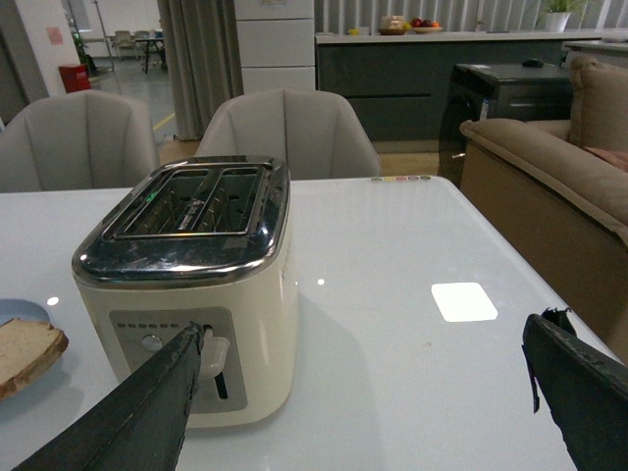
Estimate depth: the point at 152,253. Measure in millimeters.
Somewhere near 270 millimeters.
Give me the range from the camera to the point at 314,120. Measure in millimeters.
1049 millimeters, roughly.
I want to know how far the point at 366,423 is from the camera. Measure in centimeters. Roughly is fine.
Depth: 37 centimeters.
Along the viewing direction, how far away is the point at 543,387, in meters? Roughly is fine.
Somewhere near 0.09 meters.
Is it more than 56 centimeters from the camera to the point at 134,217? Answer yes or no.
No
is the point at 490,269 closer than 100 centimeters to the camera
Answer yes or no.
Yes
